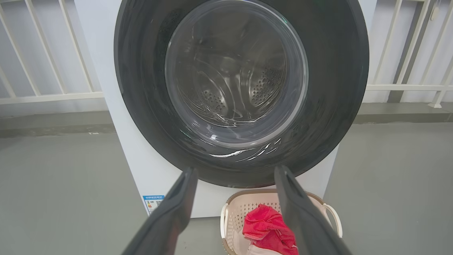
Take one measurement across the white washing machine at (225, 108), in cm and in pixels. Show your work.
Physical span ≈ 54.2 cm
Edge pixels: (109, 108), (358, 108)
Apparent span = 358 - 109 = 249 px
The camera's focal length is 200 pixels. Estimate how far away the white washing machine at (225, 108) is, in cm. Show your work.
Depth = focal length * physical span / apparent span = 200 * 54.2 / 249 = 43.5 cm
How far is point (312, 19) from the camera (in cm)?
35.6
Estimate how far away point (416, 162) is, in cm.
87.3
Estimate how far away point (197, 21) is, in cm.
37.6
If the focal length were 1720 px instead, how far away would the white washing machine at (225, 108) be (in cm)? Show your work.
Depth = focal length * physical span / apparent span = 1720 * 54.2 / 249 = 374.4 cm
